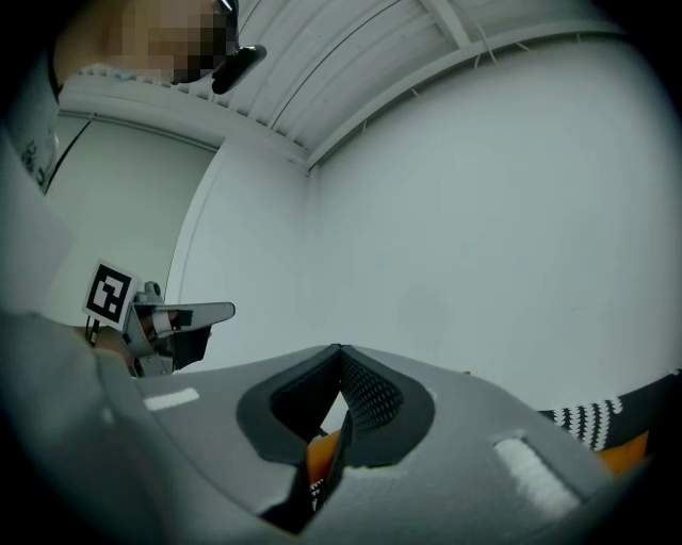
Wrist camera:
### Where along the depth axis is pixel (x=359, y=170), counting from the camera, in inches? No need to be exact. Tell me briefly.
Pixel (x=359, y=170) is at a depth of 46in.

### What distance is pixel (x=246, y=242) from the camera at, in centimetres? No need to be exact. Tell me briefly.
Pixel (x=246, y=242) appears at a camera distance of 113cm.

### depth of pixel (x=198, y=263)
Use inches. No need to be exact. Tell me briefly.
In this image, the depth of pixel (x=198, y=263) is roughly 35in.

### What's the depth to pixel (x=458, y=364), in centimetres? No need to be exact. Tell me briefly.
Looking through the camera, pixel (x=458, y=364) is about 51cm away.

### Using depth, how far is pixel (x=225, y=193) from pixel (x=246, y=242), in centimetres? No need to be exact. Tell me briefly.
A string stretched from pixel (x=225, y=193) to pixel (x=246, y=242) would measure 45cm.

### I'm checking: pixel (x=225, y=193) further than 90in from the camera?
no

